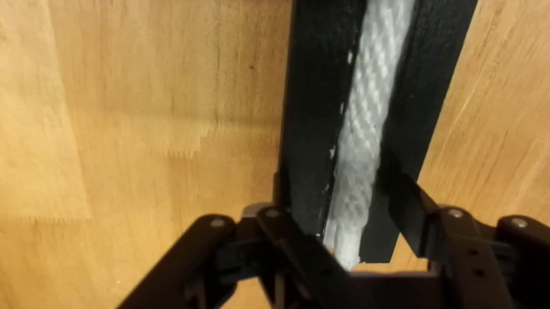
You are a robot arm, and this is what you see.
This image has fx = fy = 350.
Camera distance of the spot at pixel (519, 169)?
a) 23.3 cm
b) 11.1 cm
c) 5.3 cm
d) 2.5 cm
a)
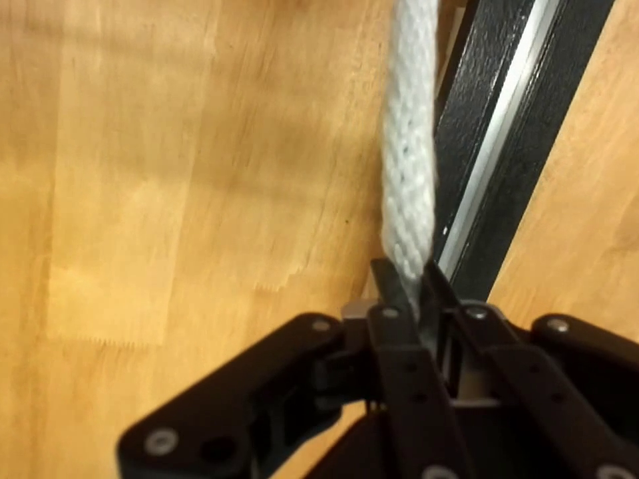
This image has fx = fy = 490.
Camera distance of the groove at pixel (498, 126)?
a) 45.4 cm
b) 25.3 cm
b)
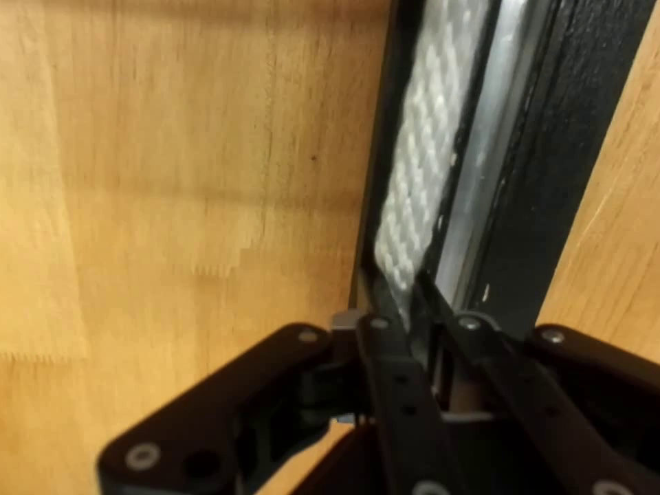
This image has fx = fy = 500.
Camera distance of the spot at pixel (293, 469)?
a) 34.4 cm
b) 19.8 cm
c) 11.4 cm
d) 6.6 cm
c)
